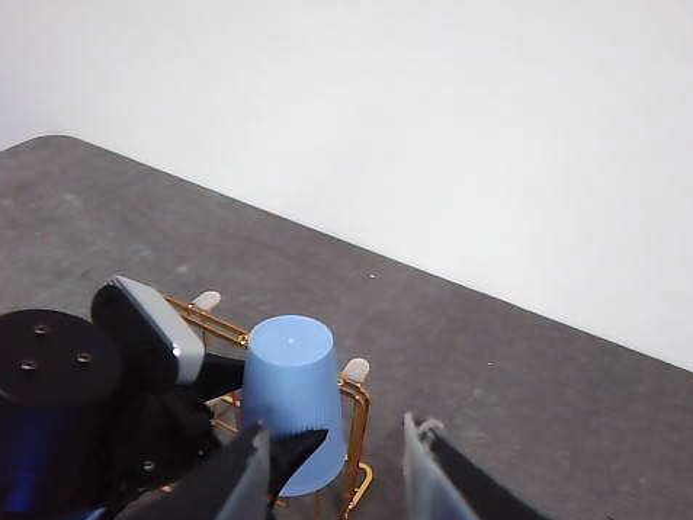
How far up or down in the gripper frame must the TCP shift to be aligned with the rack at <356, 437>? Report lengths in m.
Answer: Down by 0.227 m.
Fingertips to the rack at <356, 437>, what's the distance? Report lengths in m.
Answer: About 0.426 m.
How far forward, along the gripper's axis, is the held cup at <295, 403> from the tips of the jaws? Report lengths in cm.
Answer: About 17.4 cm.
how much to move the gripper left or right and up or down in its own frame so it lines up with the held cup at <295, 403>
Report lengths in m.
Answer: Left by 0.026 m, then down by 0.089 m.
